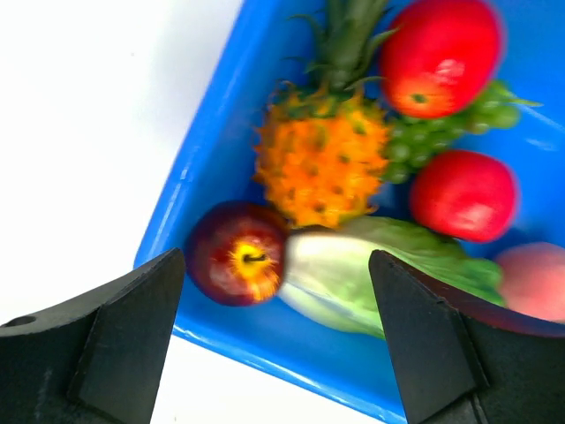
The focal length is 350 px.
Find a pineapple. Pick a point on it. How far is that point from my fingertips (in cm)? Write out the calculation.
Where the fingertips would meet: pixel (279, 260), depth ≈ 14.9 cm
Pineapple: pixel (320, 165), depth ≈ 22.4 cm
Forward = object depth − fingertip depth = 22.4 − 14.9 = 7.5 cm
Right of the fingertips ≈ 2.6 cm
Down from the fingertips ≈ -5.1 cm
Distance = √(forward² + right² + down²) = √(7.5² + 2.6² + (-5.1)²) = 9.4 cm
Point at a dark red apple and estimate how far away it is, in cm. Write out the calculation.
Location: (234, 247)
Edge pixels: (230, 304), (240, 201)
Apparent size = √((240 − 230)² + (304 − 201)²) = 103 px
Actual size ≈ 7.0 cm
Depth = focal length × actual size / apparent size = 350 × 7.0 / 103 = 23.8 cm
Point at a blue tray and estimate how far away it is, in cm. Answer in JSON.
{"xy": [344, 367], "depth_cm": 25.9}
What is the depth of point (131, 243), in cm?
34.6
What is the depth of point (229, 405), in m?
0.384
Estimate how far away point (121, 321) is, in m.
0.091
